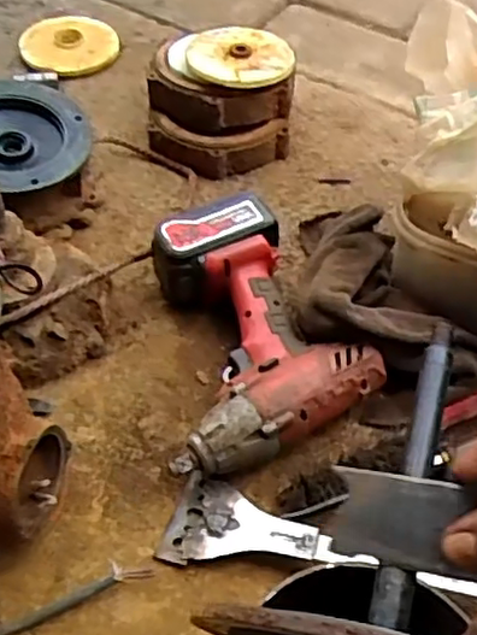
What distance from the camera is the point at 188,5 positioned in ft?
3.277

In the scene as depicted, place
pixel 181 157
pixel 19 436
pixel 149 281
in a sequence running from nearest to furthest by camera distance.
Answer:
1. pixel 19 436
2. pixel 149 281
3. pixel 181 157

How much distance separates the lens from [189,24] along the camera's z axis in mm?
976

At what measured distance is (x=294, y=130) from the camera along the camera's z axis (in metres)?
0.825

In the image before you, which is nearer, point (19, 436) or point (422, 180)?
point (19, 436)

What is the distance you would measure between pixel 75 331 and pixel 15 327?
1.83 inches

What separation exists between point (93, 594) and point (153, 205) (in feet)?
1.267

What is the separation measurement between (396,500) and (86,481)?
0.338 metres

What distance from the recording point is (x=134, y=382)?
633 mm

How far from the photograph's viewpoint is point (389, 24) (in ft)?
3.184

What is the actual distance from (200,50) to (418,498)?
603 mm

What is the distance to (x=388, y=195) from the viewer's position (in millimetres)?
760

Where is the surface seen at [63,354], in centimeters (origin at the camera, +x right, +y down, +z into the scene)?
(-14.1, 3.1, 62.8)

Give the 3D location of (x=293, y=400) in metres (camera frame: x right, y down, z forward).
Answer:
(0.040, 0.061, 0.554)

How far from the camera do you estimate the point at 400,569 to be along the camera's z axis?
0.939 ft

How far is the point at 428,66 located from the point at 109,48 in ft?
1.384

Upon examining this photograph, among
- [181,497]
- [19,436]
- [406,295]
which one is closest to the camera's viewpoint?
[19,436]

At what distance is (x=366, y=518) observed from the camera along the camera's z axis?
0.296m

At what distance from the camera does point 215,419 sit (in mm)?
552

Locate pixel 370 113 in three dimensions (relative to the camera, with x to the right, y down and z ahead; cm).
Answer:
(14.3, -21.8, 83.9)

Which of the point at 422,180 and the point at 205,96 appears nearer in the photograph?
the point at 422,180

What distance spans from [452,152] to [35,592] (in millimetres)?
435

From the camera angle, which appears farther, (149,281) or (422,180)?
(149,281)
